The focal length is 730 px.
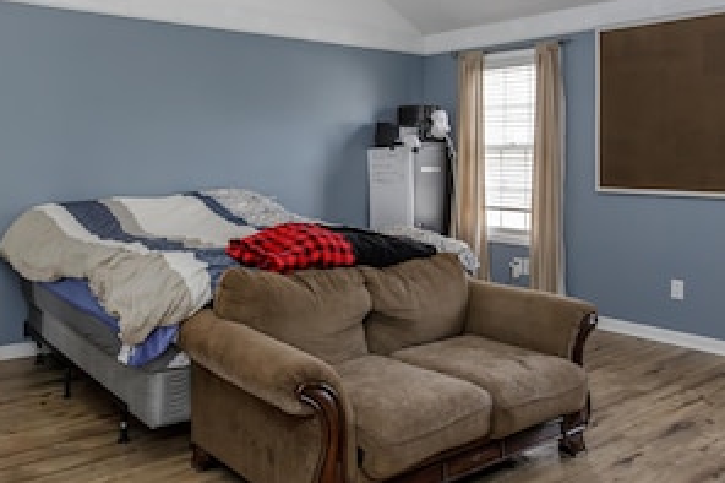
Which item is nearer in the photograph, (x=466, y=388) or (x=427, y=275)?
(x=466, y=388)

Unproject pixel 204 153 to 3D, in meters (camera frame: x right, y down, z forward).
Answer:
(-1.13, -0.64, 5.05)

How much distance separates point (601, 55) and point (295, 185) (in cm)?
244

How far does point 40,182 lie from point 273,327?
2361 millimetres

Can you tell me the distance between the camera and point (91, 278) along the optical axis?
10.7ft

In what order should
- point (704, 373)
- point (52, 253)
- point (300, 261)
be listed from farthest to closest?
point (704, 373), point (52, 253), point (300, 261)

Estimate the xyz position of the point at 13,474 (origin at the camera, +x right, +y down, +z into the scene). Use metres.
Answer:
(-1.35, 0.88, 2.86)

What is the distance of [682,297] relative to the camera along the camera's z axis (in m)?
4.90

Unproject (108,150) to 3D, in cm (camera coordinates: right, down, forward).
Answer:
(-165, -60, 459)

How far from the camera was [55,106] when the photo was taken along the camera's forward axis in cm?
432

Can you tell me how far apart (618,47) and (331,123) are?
2212 mm

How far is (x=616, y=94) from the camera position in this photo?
507cm

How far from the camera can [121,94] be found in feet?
15.1

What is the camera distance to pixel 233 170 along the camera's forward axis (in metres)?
5.24

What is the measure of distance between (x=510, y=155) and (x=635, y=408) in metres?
2.59

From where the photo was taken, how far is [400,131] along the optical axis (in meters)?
5.85

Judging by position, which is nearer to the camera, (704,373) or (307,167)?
(704,373)

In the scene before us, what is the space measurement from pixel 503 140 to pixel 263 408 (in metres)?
3.95

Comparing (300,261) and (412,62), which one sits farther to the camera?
(412,62)

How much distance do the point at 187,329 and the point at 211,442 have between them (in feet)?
1.44

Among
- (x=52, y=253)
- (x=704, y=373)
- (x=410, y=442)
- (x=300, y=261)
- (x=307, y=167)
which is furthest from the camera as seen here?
(x=307, y=167)

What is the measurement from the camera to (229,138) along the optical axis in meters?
5.18

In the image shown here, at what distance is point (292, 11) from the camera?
5411mm
